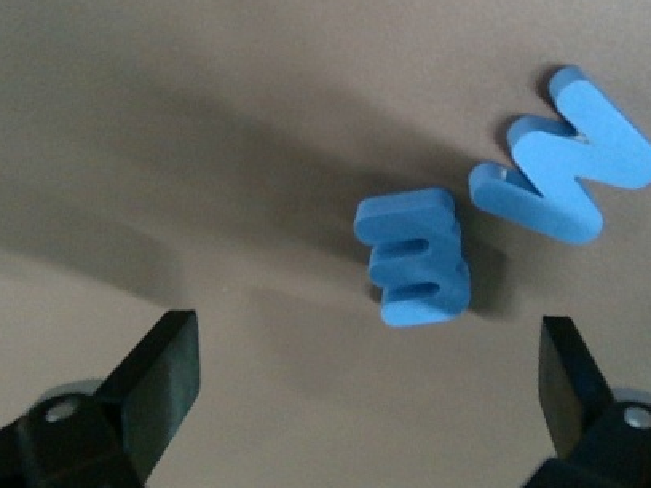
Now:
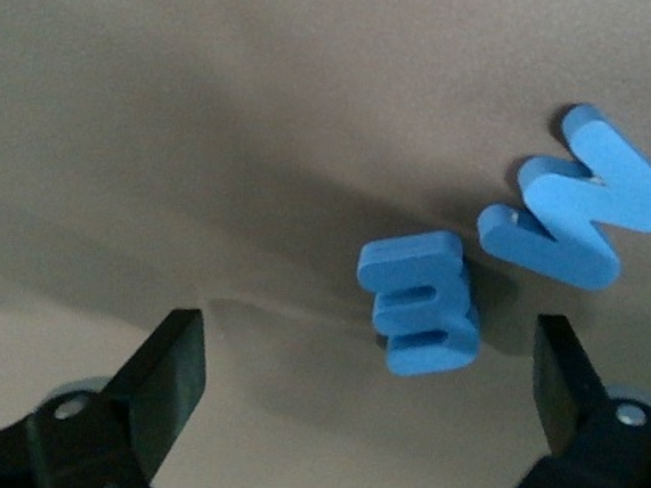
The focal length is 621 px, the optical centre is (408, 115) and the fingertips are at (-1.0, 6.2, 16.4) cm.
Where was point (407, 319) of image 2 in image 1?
[402, 271]
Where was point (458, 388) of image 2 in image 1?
[451, 341]
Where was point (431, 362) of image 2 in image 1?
[424, 314]
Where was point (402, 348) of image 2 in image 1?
[396, 300]
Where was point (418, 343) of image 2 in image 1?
[412, 295]
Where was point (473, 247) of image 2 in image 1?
[464, 203]
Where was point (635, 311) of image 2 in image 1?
[617, 268]
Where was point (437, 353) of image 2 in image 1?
[430, 305]
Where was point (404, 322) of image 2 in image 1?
[398, 275]
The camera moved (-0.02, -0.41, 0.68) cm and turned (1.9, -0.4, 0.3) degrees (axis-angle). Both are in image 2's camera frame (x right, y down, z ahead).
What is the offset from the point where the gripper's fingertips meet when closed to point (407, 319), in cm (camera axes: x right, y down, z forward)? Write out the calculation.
Same point in image 1: (402, 271)
Lens distortion: small
With the camera's turn undone = (402, 271) rotated by (-1.9, 0.4, -0.3) degrees = (407, 293)
Parallax in y = 293 − 319 = -26 px
Pixels from centre = 293 − 115 = 178 px
Depth = (focal length × move down − pixels from centre × move ahead) ÷ parallax = (621 × (-0.41) − 178 × 0.68) ÷ (-26) = (-254.61 − 121.04) ÷ (-26) = -375.65 ÷ (-26) = 14.4 cm
Right of the camera = (x − centre x) × depth ÷ focal length = (407 − 408) × 14.4 ÷ 621 = 0.0 cm
Down from the camera = (y − centre y) × depth ÷ focal length = (319 − 115) × 14.4 ÷ 621 = 4.7 cm
Offset = (right, down, depth) − fingertips = (0.0, 4.7, 14.4) − (-1.0, 6.2, 16.4) = (1.0, -1.5, -2.0) cm
Is that point where the fingertips would close? maybe
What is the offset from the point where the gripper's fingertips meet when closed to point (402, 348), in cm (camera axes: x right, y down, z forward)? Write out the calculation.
Same point in image 1: (396, 300)
Lens distortion: small
With the camera's turn undone = (396, 300) rotated by (-1.9, 0.4, -0.3) degrees = (401, 323)
Parallax in y = 323 − 348 = -25 px
Pixels from centre = 323 − 115 = 208 px
Depth = (focal length × move down − pixels from centre × move ahead) ÷ parallax = (621 × (-0.41) − 208 × 0.68) ÷ (-25) = (-254.61 − 141.44) ÷ (-25) = -396.05 ÷ (-25) = 15.8 cm
Right of the camera = (x − centre x) × depth ÷ focal length = (402 − 408) × 15.8 ÷ 621 = -0.2 cm
Down from the camera = (y − centre y) × depth ÷ focal length = (348 − 115) × 15.8 ÷ 621 = 5.9 cm
Offset = (right, down, depth) − fingertips = (-0.2, 5.9, 15.8) − (-1.0, 6.2, 16.4) = (0.8, -0.3, -0.6) cm
Is that point where the fingertips would close? yes
